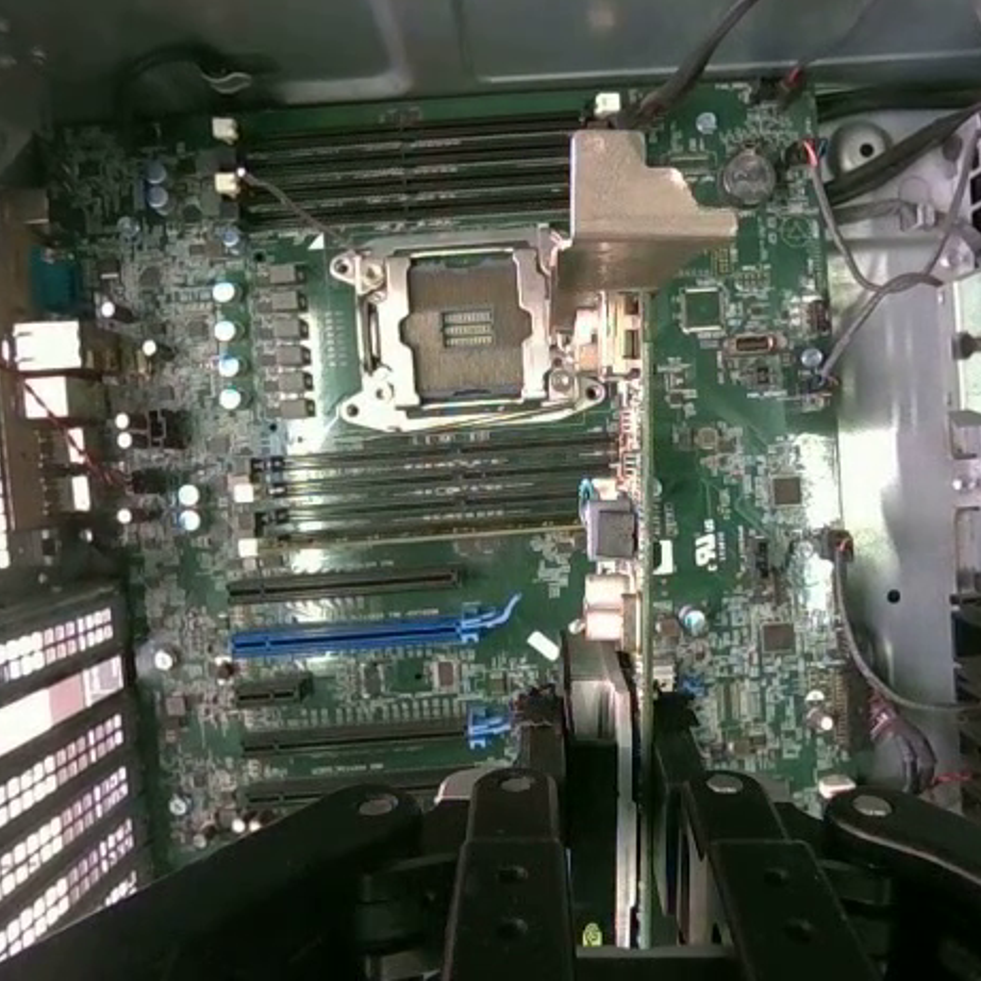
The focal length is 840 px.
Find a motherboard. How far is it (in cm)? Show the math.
Pixel: (420, 471)
Endpoints: (104, 500), (832, 437)
Span in the image = √((832 - 104)² + (500 - 437)²) = 731 px
Actual span ≈ 28.6 cm
Distance from the camera = focal length · actual span / span in the image = 840 · 28.6 / 731 = 32.9 cm
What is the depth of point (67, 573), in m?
0.314
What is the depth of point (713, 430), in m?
0.331
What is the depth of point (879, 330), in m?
0.345
